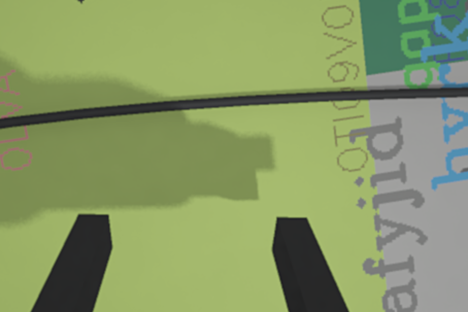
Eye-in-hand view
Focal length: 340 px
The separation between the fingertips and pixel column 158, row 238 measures 2.4 cm.
